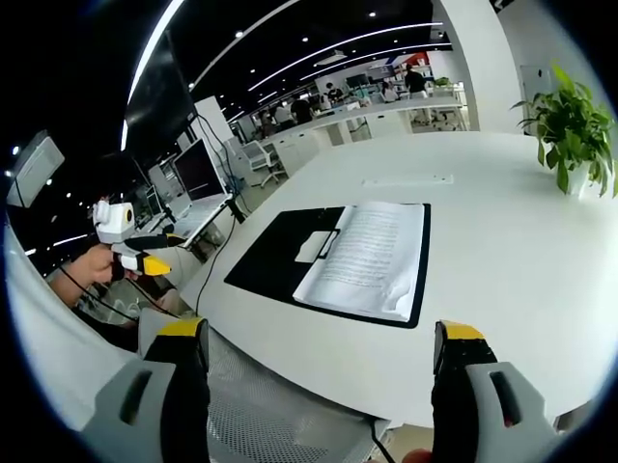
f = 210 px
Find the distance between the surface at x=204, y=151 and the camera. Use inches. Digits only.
23.0

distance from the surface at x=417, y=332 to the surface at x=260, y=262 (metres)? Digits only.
0.411

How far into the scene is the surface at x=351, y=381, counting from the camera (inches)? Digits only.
8.8

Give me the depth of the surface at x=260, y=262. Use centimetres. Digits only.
52.2

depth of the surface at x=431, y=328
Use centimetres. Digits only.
23.8

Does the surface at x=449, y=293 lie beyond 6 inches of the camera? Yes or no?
yes

